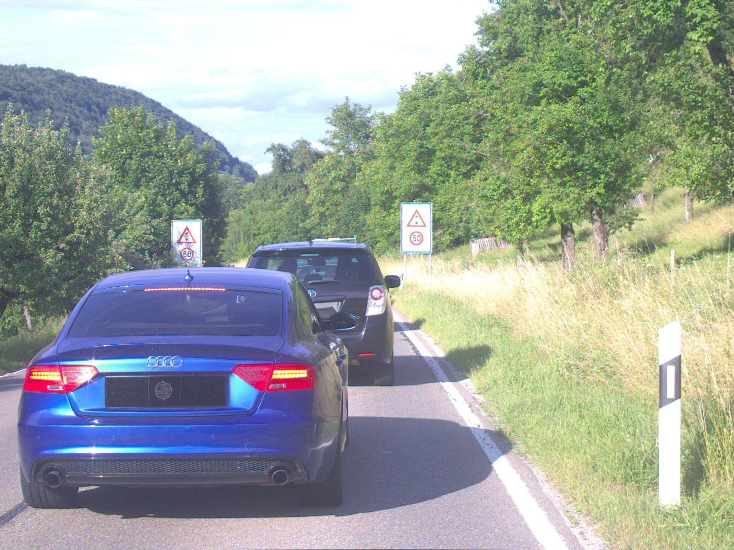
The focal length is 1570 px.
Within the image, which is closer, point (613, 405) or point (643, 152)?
point (613, 405)

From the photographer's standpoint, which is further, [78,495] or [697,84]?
[697,84]

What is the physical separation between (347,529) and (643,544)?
1.63 m

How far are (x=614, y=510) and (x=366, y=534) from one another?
4.52 feet

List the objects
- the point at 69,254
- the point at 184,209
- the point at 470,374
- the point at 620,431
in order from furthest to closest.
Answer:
the point at 184,209 → the point at 69,254 → the point at 470,374 → the point at 620,431

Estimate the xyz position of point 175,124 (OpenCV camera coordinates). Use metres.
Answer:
(-8.83, -6.85, 72.26)

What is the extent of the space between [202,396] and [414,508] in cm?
171

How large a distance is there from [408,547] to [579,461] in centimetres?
276

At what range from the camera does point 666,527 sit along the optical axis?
8.03 m

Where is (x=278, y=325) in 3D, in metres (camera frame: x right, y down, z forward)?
(-0.46, 0.26, 8.21)

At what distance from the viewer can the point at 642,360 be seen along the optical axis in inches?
620

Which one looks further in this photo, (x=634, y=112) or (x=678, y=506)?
(x=634, y=112)

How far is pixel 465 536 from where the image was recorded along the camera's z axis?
333 inches

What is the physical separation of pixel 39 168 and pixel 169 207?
28.3 meters

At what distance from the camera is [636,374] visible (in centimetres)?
1354

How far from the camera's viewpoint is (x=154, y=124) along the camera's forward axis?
71670mm

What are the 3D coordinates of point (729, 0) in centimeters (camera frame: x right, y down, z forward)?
(508, -383, 2201)

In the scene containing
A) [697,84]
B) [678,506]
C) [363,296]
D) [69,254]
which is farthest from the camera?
[69,254]

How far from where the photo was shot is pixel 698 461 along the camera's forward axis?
9.48 m

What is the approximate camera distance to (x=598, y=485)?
31.7 feet

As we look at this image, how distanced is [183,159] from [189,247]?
664 cm

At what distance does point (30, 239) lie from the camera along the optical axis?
132 ft

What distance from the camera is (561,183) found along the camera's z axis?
35716 millimetres
